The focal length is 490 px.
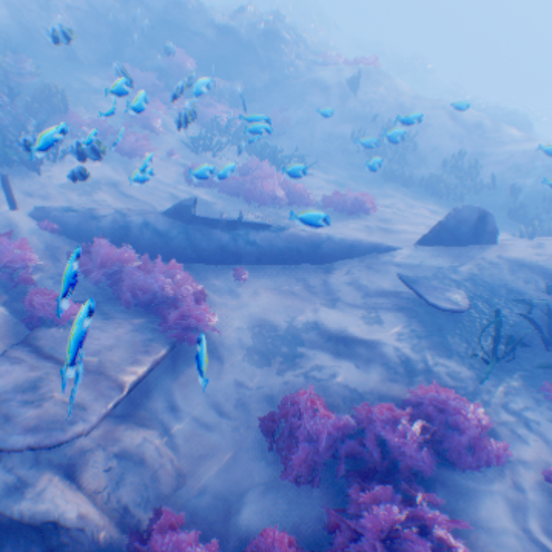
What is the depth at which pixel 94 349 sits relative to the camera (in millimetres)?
7712

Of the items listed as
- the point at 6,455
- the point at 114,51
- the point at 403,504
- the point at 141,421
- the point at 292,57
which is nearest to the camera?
the point at 403,504

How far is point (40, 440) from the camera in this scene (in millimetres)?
5595

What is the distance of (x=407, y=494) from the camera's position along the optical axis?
21.5ft

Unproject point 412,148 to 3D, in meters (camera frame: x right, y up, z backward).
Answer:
(5.46, 5.06, -20.14)

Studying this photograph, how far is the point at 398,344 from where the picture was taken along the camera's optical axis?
873 cm

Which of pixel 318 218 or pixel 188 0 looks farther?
pixel 188 0

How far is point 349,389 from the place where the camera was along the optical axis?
8.00 meters

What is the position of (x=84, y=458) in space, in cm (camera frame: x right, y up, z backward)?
(-271, -259, -682)

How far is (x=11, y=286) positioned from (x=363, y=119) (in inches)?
632

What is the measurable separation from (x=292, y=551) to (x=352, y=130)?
1737 cm

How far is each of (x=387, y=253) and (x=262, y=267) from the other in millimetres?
2852

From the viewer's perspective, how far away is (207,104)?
20.0m

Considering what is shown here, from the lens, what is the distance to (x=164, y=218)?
11134 mm

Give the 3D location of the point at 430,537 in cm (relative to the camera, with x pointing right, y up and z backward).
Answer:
(185, -313, -579)

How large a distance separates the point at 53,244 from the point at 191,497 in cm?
634

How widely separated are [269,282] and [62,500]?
5.75m

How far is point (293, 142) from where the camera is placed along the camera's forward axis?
20578 mm

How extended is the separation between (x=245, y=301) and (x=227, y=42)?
15.4 metres

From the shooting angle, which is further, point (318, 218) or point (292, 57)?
point (292, 57)

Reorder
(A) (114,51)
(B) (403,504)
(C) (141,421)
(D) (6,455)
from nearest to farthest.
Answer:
(B) (403,504)
(D) (6,455)
(C) (141,421)
(A) (114,51)

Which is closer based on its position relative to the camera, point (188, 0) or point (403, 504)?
point (403, 504)

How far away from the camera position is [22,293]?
30.0 ft
